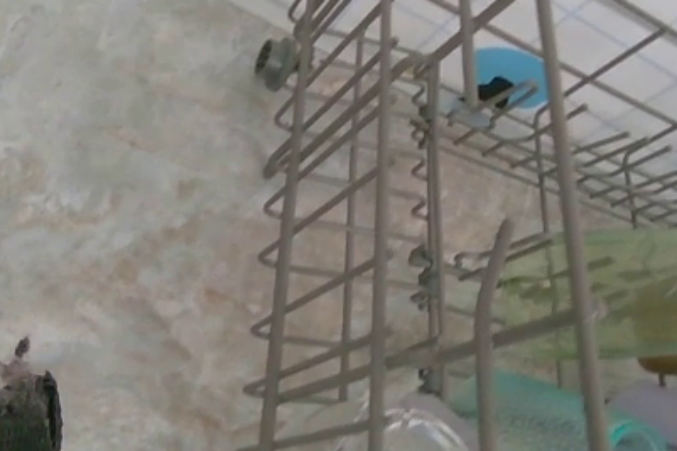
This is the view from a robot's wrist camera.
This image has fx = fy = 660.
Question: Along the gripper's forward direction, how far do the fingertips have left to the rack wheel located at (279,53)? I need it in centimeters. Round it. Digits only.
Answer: 34

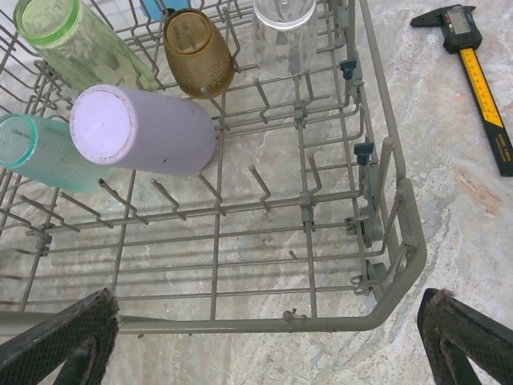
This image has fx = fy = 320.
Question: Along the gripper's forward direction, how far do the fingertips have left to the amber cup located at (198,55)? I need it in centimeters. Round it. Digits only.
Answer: 26

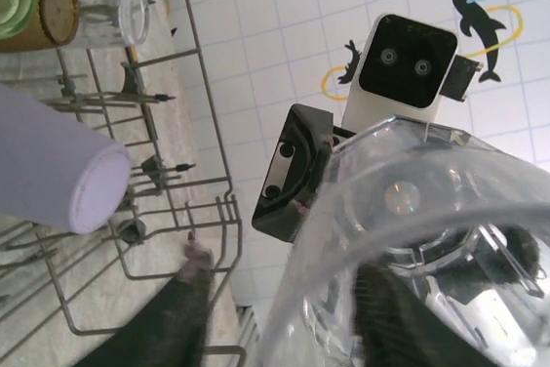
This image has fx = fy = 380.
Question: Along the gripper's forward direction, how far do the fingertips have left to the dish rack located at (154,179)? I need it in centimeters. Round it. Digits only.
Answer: 31

